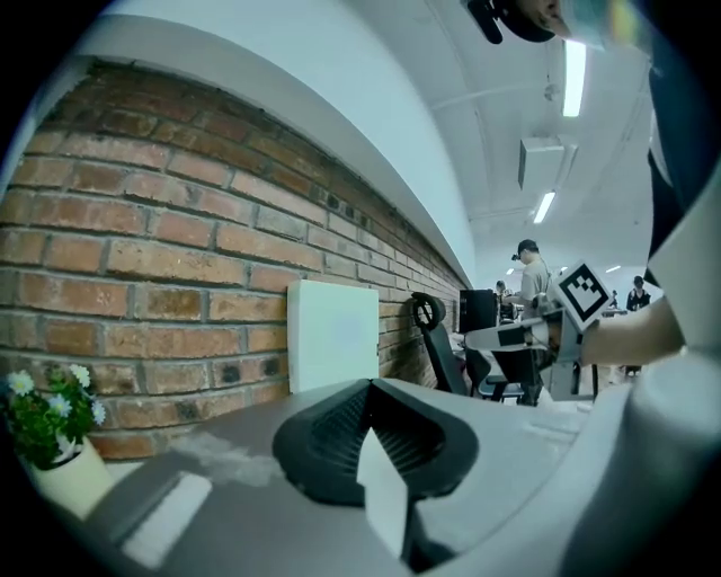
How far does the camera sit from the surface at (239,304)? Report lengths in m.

0.253

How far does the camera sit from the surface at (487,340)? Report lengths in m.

0.163

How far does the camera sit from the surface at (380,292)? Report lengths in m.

0.601

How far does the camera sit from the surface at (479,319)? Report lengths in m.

1.470

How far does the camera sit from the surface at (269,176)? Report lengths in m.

0.289

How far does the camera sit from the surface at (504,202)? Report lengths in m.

2.426

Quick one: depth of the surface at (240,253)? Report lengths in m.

0.256

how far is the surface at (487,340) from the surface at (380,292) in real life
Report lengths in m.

0.448

